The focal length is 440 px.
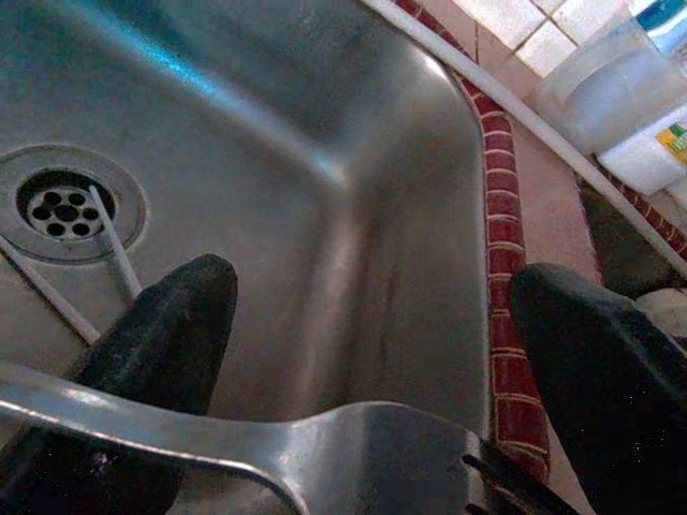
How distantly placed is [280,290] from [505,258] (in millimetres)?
168

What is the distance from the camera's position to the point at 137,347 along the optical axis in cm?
6.3

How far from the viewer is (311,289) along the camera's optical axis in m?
0.326

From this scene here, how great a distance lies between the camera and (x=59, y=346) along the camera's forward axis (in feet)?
0.780

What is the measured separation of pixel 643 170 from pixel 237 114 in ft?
1.107

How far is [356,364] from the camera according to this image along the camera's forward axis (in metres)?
0.263

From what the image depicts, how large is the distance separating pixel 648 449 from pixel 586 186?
30.1cm

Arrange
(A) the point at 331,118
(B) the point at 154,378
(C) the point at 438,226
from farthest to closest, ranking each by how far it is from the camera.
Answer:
(A) the point at 331,118 → (C) the point at 438,226 → (B) the point at 154,378

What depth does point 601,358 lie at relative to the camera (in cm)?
7.2

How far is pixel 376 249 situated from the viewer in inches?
12.40

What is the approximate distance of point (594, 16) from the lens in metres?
0.349

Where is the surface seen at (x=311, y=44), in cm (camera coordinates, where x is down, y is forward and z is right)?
(-15.1, 31.1, -2.1)

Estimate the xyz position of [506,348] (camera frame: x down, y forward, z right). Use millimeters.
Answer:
(40, 184, 70)

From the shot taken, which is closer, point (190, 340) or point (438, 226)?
point (190, 340)

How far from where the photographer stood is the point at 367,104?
1.074 ft

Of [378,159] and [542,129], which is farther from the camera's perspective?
[378,159]

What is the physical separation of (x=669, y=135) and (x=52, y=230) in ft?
1.444

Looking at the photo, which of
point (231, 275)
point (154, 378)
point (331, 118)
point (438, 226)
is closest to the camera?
point (154, 378)

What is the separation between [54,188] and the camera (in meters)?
0.279

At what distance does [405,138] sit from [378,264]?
97mm

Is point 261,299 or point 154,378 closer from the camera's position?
point 154,378

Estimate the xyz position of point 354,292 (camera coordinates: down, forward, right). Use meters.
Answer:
(0.028, 0.311, 0.010)

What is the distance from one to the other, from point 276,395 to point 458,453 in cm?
22.9
